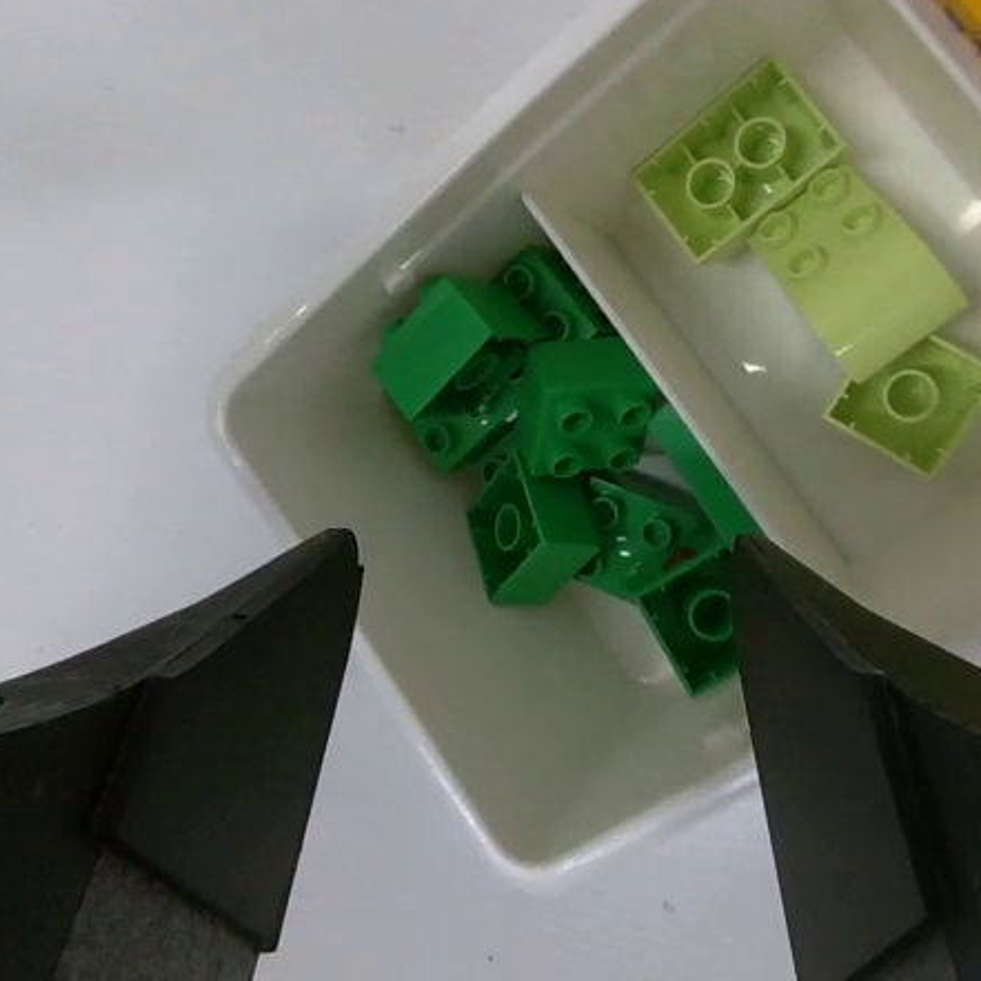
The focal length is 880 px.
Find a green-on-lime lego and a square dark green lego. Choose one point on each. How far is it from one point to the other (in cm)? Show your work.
Green-on-lime lego: pixel (744, 158), depth ≈ 22.4 cm
Square dark green lego: pixel (538, 276), depth ≈ 23.1 cm
Difference in the image plane ≈ 6.1 cm
Depth difference = 23.1 − 22.4 = 0.7 cm
Straight-line distance = √(difference in the image plane² + depth difference²) = √(6.1² + 0.7²) = 6.1 cm
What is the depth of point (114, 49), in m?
0.318
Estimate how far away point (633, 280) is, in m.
0.246
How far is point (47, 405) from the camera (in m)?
0.344
